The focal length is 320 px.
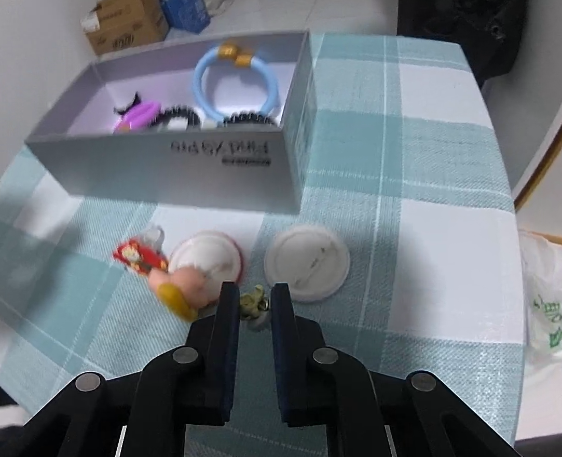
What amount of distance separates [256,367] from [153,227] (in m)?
0.10

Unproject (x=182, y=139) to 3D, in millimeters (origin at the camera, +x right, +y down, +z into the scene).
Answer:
(-44, -40, 136)

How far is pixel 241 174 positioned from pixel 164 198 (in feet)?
0.20

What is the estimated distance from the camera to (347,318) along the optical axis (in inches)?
5.56

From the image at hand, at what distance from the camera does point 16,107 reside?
0.71m

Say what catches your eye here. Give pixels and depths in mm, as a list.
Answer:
- small gold trinket (254, 305): 120 mm

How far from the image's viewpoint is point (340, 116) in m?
0.21

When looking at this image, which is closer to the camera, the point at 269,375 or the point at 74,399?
the point at 74,399

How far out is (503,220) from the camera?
0.15 meters

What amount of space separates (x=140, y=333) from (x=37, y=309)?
3.44 inches

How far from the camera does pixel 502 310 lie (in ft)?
0.42

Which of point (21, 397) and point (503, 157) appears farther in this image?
point (503, 157)

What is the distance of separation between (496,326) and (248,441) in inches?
4.93

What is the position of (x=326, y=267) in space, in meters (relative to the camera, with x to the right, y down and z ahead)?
(0.022, 0.019, 0.153)

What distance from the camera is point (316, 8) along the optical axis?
3.931ft

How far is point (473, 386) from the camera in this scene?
11.3 centimetres

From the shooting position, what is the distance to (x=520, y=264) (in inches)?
5.34

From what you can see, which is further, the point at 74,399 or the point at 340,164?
the point at 340,164
